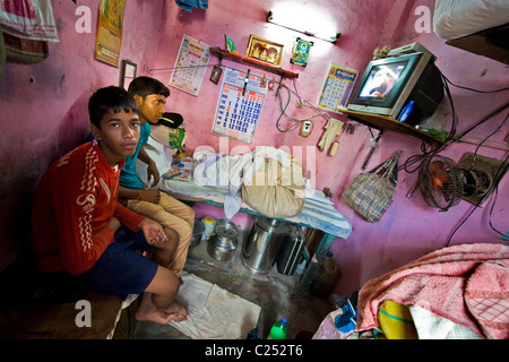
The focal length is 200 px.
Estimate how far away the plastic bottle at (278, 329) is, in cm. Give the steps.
Endpoints: (282, 317), (282, 339)
True size ≈ 17.1 cm
Size in the image = 339 - 317 = 22 px
Distance = focal length * true size / size in the image = 200 * 17.1 / 22 = 155.5 cm
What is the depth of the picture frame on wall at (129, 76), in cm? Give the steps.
Endpoints: (129, 59), (126, 89)
True size ≈ 30.9 cm
Size in the image = sqrt((129 - 126)^2 + (89 - 59)^2) = 30 px
Distance = focal length * true size / size in the image = 200 * 30.9 / 30 = 206.0 cm
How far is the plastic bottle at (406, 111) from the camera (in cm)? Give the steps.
Endpoints: (412, 100), (400, 121)
True size ≈ 19.8 cm
Size in the image = sqrt((412 - 400)^2 + (121 - 100)^2) = 24 px
Distance = focal length * true size / size in the image = 200 * 19.8 / 24 = 165.0 cm
